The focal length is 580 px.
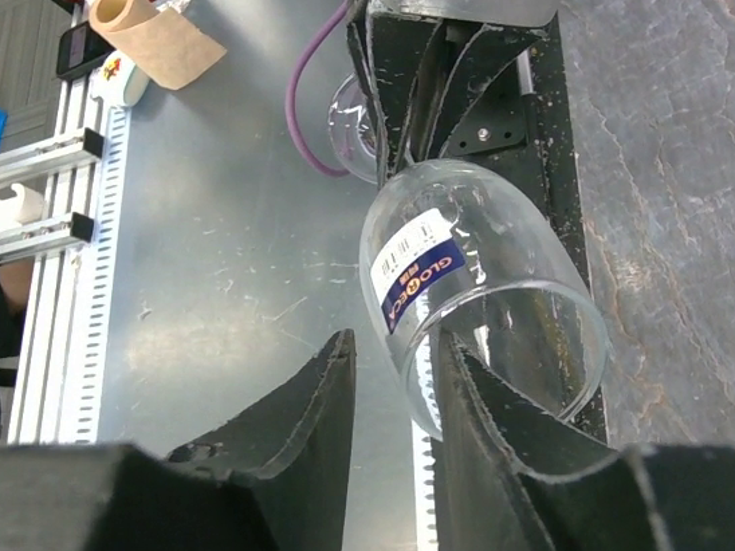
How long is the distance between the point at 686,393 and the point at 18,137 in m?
2.39

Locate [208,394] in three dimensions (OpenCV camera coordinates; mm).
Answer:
(-149, 113, 557)

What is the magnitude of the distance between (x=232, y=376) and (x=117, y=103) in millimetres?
367

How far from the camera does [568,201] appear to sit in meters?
0.47

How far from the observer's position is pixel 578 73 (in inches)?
19.53

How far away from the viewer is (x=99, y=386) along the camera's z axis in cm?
61.5

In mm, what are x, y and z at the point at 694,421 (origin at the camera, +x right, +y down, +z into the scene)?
(230, 103, 393)

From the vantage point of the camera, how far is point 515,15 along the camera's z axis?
165 millimetres

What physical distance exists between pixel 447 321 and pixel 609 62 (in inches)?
17.79

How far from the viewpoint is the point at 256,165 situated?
23.98 inches

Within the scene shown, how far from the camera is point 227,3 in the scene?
696 millimetres

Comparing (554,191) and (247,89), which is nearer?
(554,191)

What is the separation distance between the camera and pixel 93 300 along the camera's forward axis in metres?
0.65

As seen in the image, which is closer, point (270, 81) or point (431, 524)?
point (431, 524)

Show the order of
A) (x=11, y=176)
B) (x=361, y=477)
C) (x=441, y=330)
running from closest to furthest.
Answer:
(x=441, y=330) → (x=361, y=477) → (x=11, y=176)

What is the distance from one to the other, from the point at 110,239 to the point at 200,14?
29.2cm

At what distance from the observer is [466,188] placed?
0.15 m

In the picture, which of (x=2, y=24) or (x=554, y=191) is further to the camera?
(x=2, y=24)

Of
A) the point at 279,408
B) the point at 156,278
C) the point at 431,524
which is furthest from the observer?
the point at 156,278

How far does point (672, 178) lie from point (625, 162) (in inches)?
1.51

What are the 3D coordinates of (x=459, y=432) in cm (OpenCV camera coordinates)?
(1.3, 2.2, 8.1)

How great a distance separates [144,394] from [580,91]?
0.50 m

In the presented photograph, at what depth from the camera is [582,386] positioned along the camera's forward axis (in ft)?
0.47
